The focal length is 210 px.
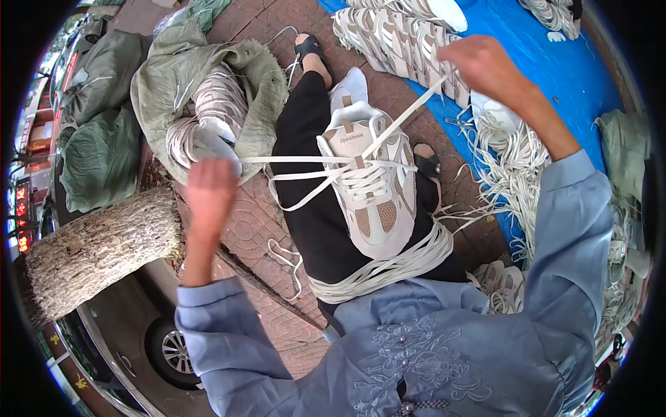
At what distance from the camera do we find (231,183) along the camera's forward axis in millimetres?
263

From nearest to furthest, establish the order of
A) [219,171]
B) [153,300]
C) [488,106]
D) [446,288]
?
[219,171] → [446,288] → [488,106] → [153,300]

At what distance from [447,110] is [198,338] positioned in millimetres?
827

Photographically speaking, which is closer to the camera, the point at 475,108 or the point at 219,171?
the point at 219,171

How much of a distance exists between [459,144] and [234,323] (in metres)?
0.759

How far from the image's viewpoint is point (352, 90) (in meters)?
0.583

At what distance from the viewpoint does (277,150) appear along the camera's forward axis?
33.7 cm

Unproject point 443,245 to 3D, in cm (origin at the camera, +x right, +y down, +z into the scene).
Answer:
(19.0, 6.6, 33.0)

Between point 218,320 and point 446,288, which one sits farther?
point 446,288

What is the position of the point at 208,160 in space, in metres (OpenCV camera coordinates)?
(-0.172, -0.064, 0.249)

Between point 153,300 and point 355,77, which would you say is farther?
point 153,300

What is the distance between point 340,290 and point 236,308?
0.195 meters

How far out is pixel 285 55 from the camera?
0.599 metres

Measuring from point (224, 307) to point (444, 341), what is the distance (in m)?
0.310

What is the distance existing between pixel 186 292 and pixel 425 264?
1.243ft

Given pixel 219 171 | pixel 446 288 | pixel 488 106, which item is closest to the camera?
pixel 219 171

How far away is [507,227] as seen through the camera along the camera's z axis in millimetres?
612

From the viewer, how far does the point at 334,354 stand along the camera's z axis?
0.248 meters

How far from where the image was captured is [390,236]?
0.932 ft

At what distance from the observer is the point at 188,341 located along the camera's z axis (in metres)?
0.214

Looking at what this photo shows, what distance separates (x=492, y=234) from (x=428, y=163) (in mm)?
396

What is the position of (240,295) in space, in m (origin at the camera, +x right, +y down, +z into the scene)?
(-0.159, 0.149, 0.315)

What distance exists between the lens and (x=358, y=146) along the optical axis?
11.75 inches
